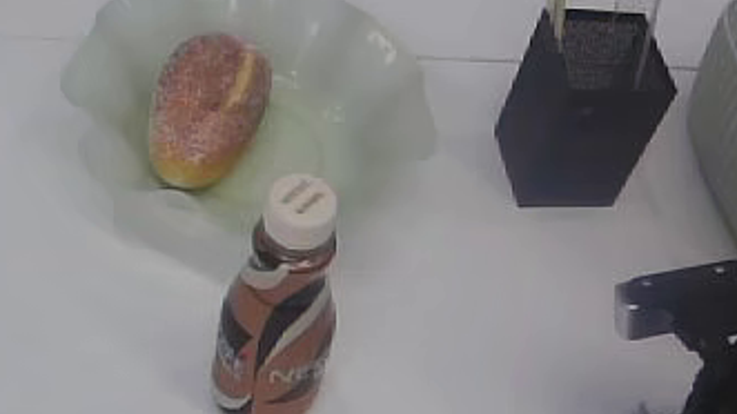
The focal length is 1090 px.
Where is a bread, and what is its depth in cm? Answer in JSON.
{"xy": [214, 83], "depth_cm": 64.3}
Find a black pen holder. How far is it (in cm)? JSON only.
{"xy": [580, 116], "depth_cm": 66.2}
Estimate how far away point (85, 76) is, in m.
0.64
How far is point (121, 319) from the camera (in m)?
0.61
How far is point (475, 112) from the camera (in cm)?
76.6
